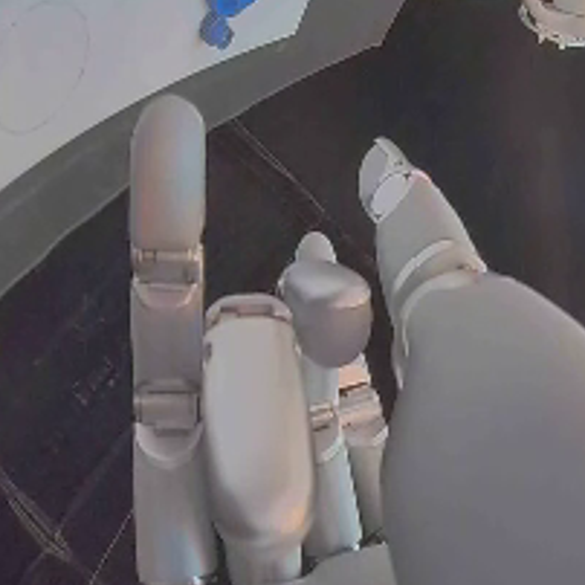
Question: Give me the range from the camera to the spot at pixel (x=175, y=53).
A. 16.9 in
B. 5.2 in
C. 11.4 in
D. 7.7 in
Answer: C. 11.4 in

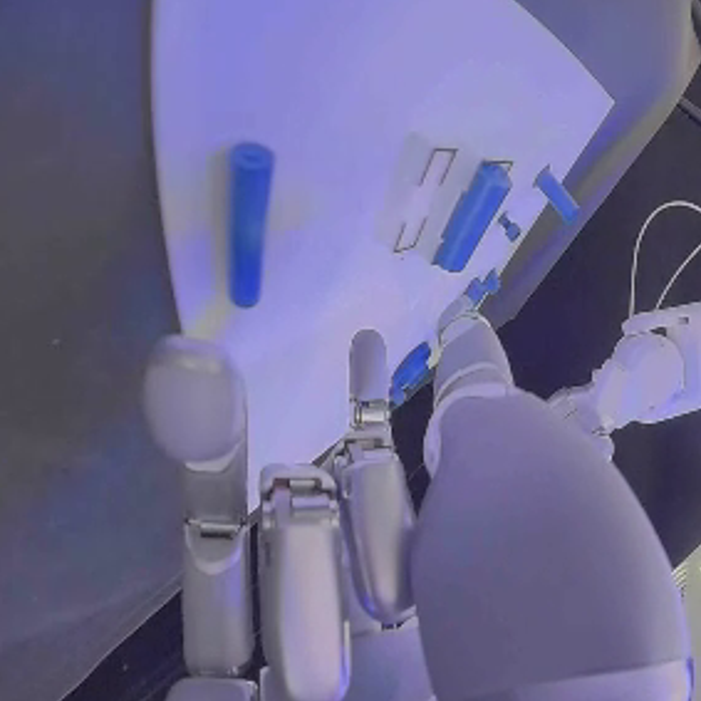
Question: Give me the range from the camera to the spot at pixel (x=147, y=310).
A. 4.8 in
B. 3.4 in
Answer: A. 4.8 in

